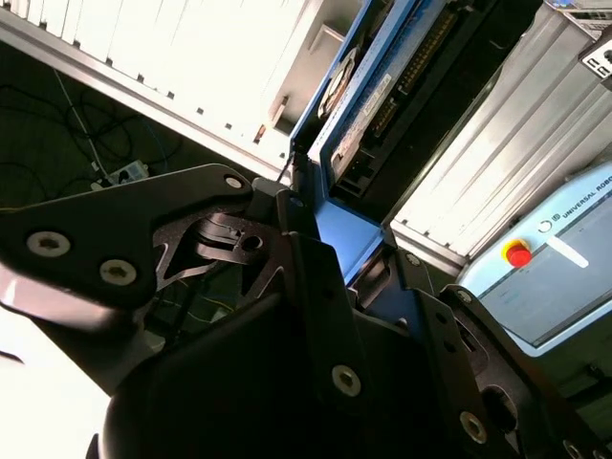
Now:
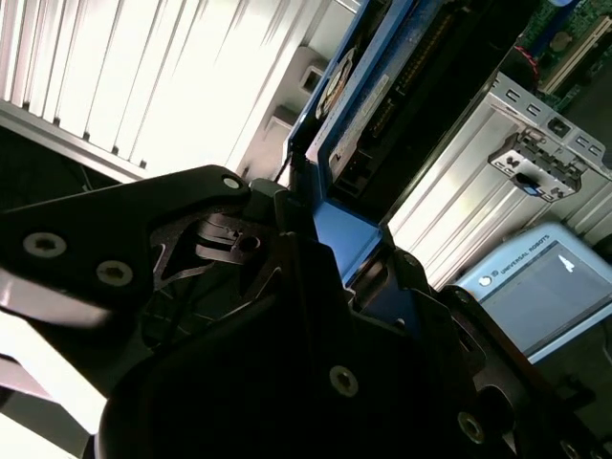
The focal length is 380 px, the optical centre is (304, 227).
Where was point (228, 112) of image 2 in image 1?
[268, 29]
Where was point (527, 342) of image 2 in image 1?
[584, 300]
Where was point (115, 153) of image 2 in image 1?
[140, 81]
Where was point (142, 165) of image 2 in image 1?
[169, 96]
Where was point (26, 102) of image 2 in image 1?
[43, 22]
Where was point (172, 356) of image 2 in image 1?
on the gripper
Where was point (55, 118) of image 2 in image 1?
[75, 40]
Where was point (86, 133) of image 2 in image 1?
[109, 59]
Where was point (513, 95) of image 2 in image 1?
out of view
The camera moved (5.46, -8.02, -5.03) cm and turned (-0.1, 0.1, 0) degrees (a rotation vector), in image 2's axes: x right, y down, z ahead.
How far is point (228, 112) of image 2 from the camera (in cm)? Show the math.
Same point in image 1: (268, 29)
Lens distortion: small
Without the rotation = (268, 29) rotated by (0.1, -0.1, 0) degrees = (267, 28)
Shift in y = 28 - 112 = -84 px
Pixels from centre = 28 - 227 = -199 px
Depth = (focal length * move down - pixels from centre * move ahead) / shift = (380 * (-8.02) - (-199) * (-5.03)) / (-84) = (-3047.6 - 1000.97) / (-84) = -4048.57 / (-84) = 48.2 cm
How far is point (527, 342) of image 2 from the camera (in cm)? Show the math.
Same point in image 1: (584, 300)
Lens distortion: small
Without the rotation = (584, 300) rotated by (0.1, -0.1, 0) degrees = (583, 299)
Shift in x = 583 - 527 = 56 px
Pixels from centre = 583 - 304 = 279 px
Depth = (focal length * move right - pixels from centre * move ahead) / shift = (380 * 5.46 - 279 * (-5.03)) / 56 = (2074.8 - (-1403.37)) / 56 = 3478.17 / 56 = 62.1 cm
